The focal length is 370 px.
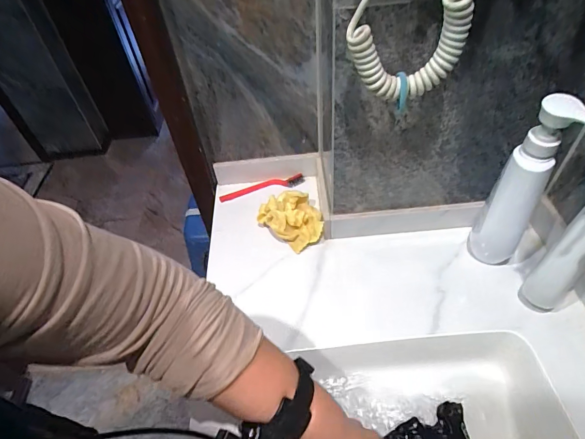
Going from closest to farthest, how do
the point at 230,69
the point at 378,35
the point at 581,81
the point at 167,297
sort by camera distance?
the point at 167,297, the point at 378,35, the point at 581,81, the point at 230,69

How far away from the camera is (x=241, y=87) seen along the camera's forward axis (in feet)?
1.990

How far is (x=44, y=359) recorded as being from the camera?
28.2 cm

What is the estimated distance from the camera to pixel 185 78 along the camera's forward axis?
0.587m

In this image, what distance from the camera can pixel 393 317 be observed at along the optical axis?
525 millimetres

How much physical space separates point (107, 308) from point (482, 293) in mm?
490

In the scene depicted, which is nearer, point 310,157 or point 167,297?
point 167,297

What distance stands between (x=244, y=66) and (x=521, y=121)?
1.304 feet

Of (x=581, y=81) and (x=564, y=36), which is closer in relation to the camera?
(x=564, y=36)

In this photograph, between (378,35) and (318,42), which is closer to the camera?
(378,35)

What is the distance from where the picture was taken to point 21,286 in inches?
8.60

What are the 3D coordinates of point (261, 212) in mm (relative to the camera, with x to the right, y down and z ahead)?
(-55, -12, 656)

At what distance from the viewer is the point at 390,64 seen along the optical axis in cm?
43.3

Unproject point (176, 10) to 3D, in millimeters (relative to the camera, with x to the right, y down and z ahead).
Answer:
(-157, -283, 508)

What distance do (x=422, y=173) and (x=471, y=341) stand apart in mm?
243

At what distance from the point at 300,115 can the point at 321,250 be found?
24.0 cm

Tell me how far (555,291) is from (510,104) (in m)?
0.240

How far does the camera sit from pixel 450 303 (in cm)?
53.4

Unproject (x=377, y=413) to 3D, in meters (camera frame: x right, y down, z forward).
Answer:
(0.115, 0.264, 0.511)

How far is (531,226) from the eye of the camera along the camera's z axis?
2.006 feet

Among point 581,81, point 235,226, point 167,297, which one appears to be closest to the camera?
point 167,297

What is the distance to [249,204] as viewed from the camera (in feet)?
2.287

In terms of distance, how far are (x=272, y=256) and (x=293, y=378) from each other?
0.279m
